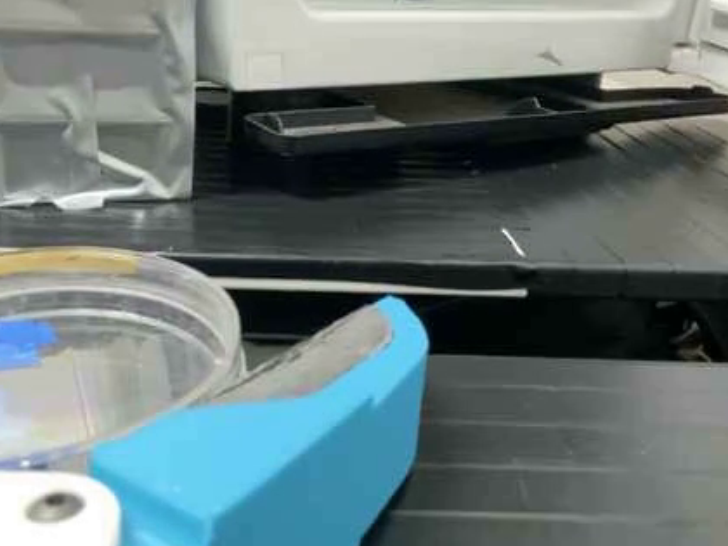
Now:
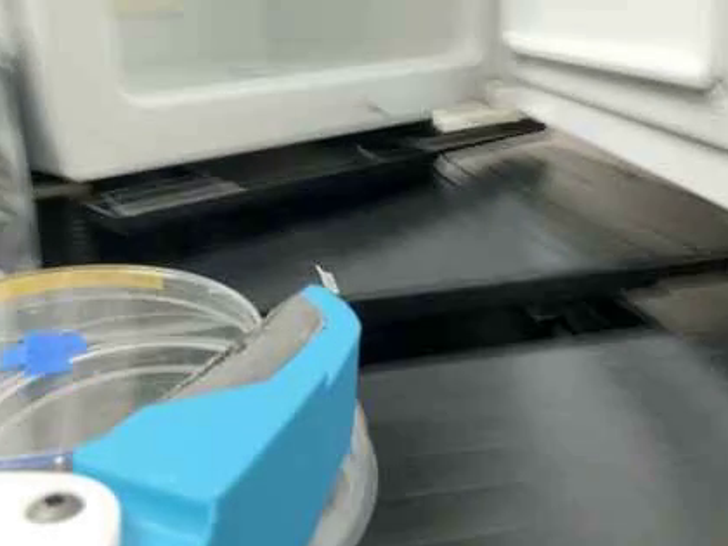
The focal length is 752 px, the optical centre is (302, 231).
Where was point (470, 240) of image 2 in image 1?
[665, 220]
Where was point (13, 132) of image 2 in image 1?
[189, 28]
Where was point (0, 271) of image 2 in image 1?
[153, 178]
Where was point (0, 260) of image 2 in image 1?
[157, 167]
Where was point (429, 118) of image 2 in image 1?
[599, 74]
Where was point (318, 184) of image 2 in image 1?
[486, 132]
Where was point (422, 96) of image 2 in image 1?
[600, 49]
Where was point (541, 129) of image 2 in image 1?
[726, 101]
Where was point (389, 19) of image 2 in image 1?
out of view
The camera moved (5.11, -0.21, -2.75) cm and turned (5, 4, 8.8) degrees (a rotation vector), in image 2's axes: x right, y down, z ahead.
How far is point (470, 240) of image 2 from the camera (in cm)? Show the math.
In image 1: (665, 220)
Lens distortion: small
Corrected for the turn = (665, 220) rotated by (-5, -4, -8.8) degrees = (601, 235)
Shift in x = 601 - 470 = 131 px
Pixels from centre = 601 - 302 = 299 px
Depth = (focal length * move right - pixels from centre * move ahead) / shift = (752 * 5.11 - 299 * (-2.75)) / 131 = (3842.72 - (-822.25)) / 131 = 4664.97 / 131 = 35.6 cm
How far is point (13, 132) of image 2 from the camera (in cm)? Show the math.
In image 1: (189, 28)
Lens distortion: small
Corrected for the turn = (189, 28) rotated by (-5, -4, -8.8) degrees = (113, 118)
Shift in x = 113 - 13 = 100 px
Pixels from centre = 113 - 302 = -189 px
Depth = (focal length * move right - pixels from centre * move ahead) / shift = (752 * 5.11 - (-189) * (-2.75)) / 100 = (3842.72 - 519.75) / 100 = 3322.97 / 100 = 33.2 cm
